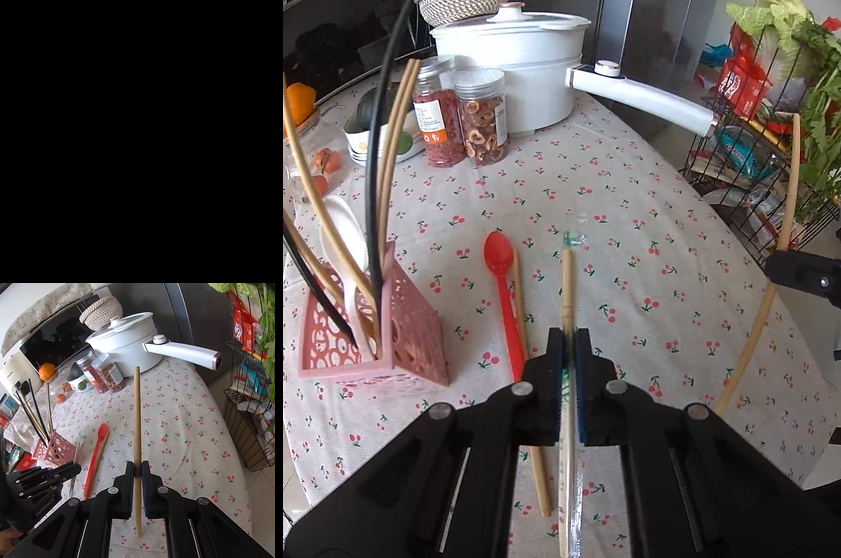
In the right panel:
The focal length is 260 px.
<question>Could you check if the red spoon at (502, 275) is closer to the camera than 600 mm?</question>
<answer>Yep</answer>
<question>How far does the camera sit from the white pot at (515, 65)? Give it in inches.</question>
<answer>Roughly 9.3 in</answer>
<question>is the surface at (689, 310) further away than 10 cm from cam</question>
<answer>Yep</answer>
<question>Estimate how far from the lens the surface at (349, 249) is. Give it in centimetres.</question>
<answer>Roughly 11.0 cm</answer>
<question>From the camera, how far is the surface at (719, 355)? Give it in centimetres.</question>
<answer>Roughly 20.8 cm</answer>
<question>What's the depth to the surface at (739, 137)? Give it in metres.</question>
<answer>Roughly 0.314 m</answer>
